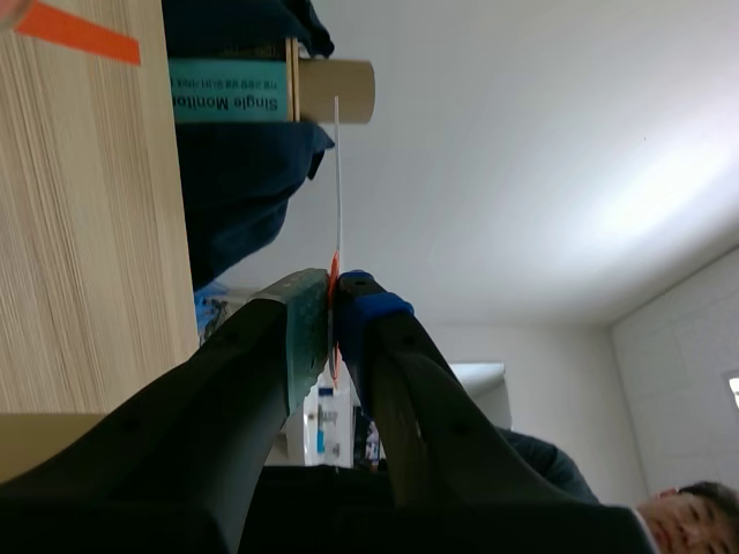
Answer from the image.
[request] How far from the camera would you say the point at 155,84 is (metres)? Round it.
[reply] 0.39m
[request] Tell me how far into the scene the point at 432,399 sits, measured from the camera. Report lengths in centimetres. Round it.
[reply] 7cm
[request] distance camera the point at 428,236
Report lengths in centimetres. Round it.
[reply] 167cm
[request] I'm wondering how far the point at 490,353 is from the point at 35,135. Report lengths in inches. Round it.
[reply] 98in
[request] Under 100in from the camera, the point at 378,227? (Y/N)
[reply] Y
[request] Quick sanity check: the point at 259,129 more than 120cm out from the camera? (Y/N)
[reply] N
